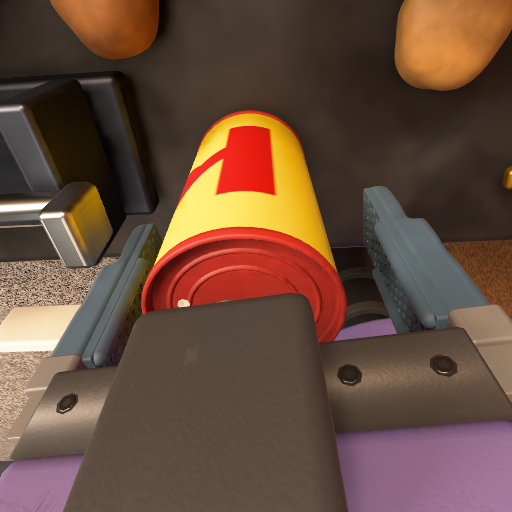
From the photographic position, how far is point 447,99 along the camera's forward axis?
184 mm

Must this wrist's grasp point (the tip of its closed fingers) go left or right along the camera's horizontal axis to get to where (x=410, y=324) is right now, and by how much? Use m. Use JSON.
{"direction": "right", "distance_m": 0.046}

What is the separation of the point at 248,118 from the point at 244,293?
0.359 feet

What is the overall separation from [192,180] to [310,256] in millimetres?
69

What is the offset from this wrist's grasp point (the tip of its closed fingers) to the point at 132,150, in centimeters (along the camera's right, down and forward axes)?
(-7.1, -4.7, 2.7)

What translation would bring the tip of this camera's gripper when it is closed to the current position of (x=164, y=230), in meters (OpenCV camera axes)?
(-0.068, -0.007, 0.081)

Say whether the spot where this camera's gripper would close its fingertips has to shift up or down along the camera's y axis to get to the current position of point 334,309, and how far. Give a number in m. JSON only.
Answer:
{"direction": "down", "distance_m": 0.030}

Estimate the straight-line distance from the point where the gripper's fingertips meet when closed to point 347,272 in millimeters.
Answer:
482

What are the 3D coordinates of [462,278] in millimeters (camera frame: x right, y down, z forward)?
(58, 6, 93)

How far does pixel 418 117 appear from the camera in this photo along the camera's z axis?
0.190 m

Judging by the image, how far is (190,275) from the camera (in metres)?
0.104

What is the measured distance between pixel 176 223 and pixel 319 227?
5.0 centimetres

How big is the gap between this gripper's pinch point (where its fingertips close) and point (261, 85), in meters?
0.084

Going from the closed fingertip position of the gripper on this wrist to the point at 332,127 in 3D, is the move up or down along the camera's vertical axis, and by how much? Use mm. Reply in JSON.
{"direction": "up", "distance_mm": 63}

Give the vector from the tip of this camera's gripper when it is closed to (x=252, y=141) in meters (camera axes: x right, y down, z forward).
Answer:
(-0.004, -0.040, -0.009)

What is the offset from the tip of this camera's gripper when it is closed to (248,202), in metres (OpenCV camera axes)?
(-0.005, -0.005, -0.053)

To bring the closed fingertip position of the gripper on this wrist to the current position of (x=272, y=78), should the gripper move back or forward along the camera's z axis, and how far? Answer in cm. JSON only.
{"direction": "forward", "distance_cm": 2.0}

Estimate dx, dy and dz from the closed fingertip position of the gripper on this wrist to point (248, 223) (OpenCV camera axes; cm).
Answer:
(-0.4, 0.2, -6.3)

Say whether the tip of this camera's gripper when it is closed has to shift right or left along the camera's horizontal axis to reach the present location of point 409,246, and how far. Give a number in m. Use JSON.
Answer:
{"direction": "right", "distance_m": 0.048}

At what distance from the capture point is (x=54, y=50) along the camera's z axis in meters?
0.171
